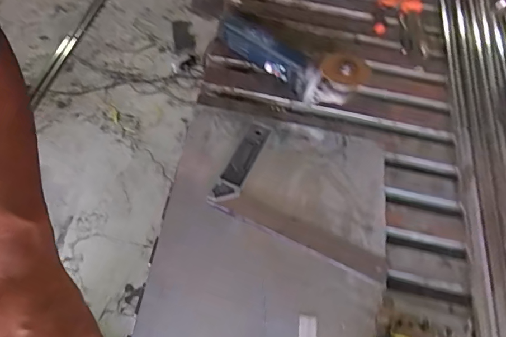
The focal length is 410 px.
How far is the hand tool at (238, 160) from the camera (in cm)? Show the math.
Opposite edges: (263, 125), (217, 203)
Real size across the view: about 15.1 cm
Apparent size = sqrt((263 - 217)^2 + (203 - 125)^2) = 91 px
Distance from the camera = focal length * real size / apparent size = 410 * 15.1 / 91 = 68.0 cm
